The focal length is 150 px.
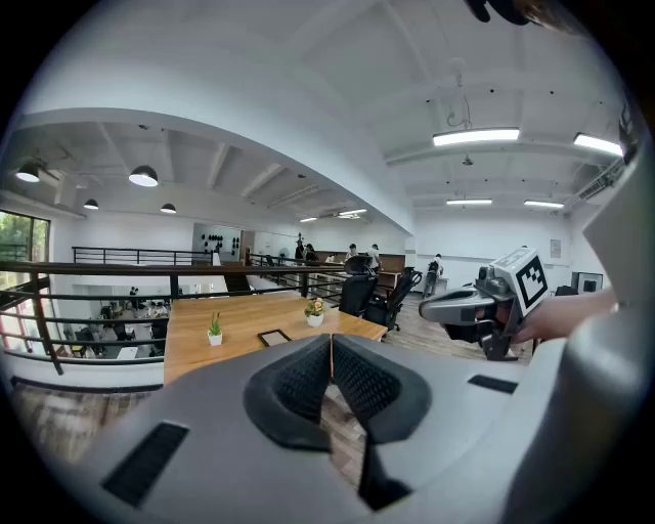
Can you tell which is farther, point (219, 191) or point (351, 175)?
point (219, 191)

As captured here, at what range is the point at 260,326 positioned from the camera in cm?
71.1

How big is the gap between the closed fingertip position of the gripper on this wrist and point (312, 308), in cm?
71.0

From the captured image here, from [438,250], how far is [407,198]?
2.012 meters

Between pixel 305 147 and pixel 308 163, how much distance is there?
19.7 centimetres

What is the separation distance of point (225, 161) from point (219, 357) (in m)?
4.788

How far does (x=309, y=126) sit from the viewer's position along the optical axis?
157.3cm

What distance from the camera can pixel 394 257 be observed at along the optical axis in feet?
17.764

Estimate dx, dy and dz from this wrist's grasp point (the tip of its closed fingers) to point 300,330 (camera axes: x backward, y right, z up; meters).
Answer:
(-0.632, -0.148, -0.303)

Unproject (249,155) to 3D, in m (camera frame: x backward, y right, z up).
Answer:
(-3.184, -1.969, 2.644)

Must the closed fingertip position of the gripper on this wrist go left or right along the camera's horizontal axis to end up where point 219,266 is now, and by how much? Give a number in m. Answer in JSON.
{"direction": "left", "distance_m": 0.881}

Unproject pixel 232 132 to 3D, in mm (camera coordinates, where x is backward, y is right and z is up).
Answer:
(-978, -819, 1106)

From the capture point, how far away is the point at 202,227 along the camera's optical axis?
16.062ft

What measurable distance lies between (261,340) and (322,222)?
6.037m

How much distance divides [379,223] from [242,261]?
568.3 cm

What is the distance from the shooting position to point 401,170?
131.09 inches

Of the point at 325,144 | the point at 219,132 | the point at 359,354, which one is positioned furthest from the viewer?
the point at 325,144

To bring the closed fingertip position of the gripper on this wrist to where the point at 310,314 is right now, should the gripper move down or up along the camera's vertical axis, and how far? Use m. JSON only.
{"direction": "down", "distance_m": 0.232}

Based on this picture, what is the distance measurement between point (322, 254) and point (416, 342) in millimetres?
4659

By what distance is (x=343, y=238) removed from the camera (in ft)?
20.016

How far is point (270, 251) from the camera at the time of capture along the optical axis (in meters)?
5.845

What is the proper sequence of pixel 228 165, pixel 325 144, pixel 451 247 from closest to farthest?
pixel 325 144
pixel 228 165
pixel 451 247

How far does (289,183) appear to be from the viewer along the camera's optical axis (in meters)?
4.559

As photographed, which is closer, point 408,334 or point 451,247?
point 408,334

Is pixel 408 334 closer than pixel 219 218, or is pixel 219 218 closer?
pixel 408 334

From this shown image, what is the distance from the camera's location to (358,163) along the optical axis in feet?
7.803

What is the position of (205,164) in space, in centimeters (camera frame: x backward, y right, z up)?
(-316.3, -336.3, 264.3)
